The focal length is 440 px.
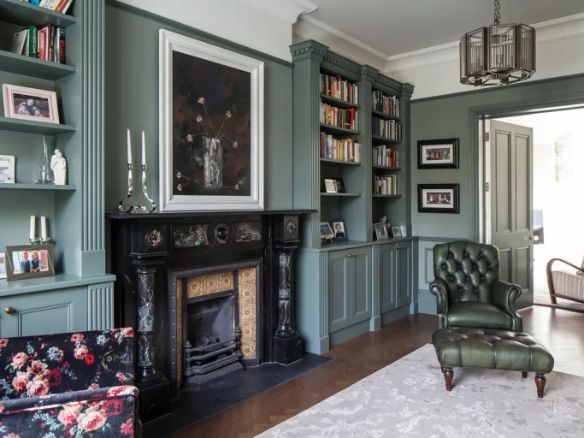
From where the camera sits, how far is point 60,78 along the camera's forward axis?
8.39 feet

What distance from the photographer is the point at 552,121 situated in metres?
7.61

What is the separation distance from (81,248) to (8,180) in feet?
1.72

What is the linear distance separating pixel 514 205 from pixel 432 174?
1.13m

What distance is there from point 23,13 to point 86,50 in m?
0.33

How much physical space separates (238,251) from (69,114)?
156cm

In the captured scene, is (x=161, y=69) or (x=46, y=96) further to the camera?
(x=161, y=69)

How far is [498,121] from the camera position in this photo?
5395 millimetres

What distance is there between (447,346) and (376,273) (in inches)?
70.7

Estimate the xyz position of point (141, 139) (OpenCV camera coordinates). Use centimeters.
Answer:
(-102, -54, 299)

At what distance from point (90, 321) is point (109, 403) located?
3.98 ft

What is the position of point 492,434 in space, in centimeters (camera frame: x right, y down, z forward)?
(117, 125, 255)

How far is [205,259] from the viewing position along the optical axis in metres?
3.27

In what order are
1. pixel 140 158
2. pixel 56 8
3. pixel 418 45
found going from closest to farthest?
pixel 56 8 < pixel 140 158 < pixel 418 45

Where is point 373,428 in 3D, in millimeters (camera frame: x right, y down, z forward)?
(490, 1261, 2651)

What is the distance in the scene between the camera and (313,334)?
4.04 meters

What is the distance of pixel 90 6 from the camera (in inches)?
97.2

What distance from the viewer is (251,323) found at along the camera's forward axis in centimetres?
371

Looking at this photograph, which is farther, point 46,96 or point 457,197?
point 457,197

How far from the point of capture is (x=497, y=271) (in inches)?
159

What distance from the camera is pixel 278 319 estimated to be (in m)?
3.80

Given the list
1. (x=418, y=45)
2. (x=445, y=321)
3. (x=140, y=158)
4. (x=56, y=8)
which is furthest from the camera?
(x=418, y=45)

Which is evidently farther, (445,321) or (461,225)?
(461,225)
